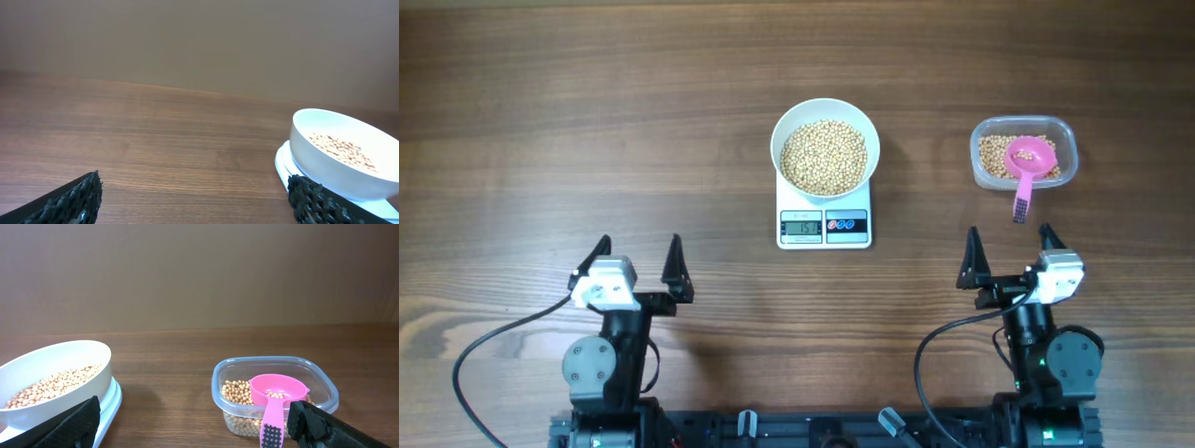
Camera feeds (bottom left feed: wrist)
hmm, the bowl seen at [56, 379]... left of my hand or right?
Left
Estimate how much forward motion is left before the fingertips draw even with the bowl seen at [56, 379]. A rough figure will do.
0.21 m
